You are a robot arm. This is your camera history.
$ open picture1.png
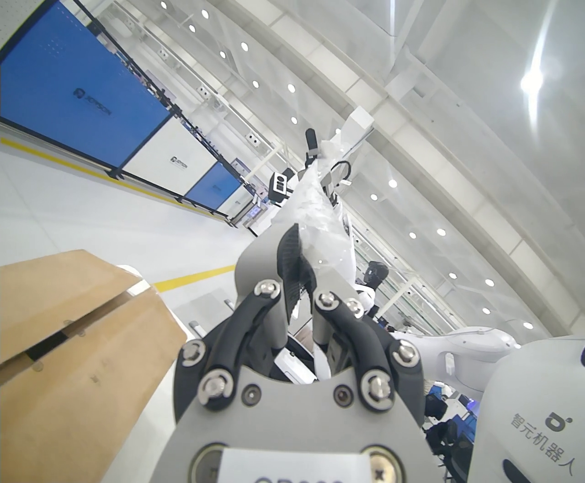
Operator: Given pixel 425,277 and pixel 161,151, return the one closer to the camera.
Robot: pixel 161,151
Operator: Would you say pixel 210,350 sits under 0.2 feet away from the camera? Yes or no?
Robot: no
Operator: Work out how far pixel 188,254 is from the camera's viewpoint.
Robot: 8.7 feet
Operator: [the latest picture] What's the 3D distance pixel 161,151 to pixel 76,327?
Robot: 10.8 feet
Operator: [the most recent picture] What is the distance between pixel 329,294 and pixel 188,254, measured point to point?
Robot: 9.6 feet
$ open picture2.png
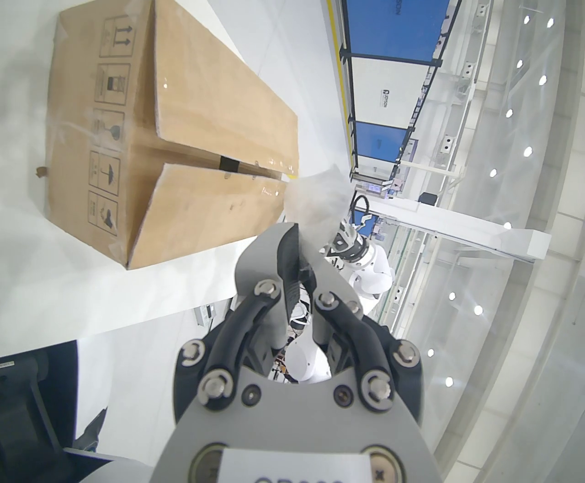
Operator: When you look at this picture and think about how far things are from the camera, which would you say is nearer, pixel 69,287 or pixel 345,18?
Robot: pixel 69,287
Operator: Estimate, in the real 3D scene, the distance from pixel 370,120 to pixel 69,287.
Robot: 14.1 feet
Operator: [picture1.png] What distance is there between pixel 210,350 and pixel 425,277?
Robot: 28.1 feet
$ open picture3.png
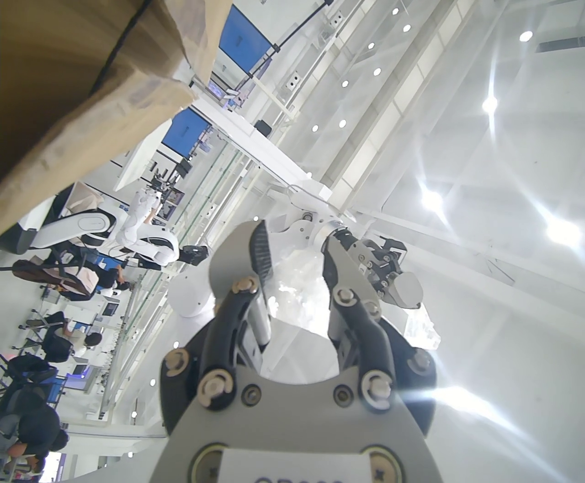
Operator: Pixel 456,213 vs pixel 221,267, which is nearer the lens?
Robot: pixel 221,267
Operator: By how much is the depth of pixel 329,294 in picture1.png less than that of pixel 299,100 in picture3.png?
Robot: 20.9 feet
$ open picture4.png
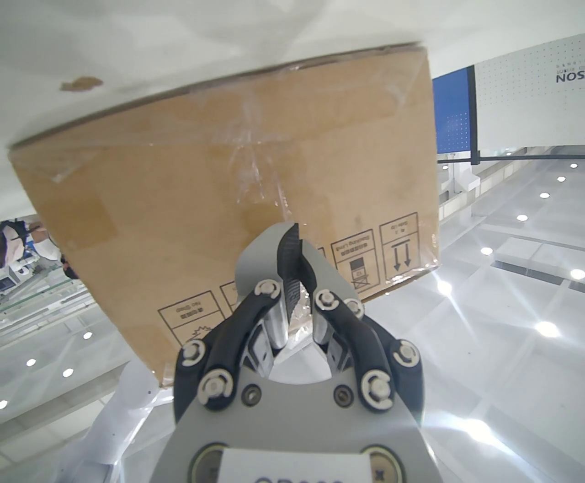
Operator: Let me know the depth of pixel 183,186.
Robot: 0.4 feet
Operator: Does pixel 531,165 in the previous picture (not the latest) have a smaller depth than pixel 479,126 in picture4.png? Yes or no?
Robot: no
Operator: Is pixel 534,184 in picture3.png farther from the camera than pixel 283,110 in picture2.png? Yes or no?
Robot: yes
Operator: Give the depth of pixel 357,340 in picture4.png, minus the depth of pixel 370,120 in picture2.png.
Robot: -11.8 feet
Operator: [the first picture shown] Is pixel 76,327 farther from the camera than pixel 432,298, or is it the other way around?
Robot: pixel 432,298
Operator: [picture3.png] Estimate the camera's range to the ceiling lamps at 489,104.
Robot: 14.2 feet
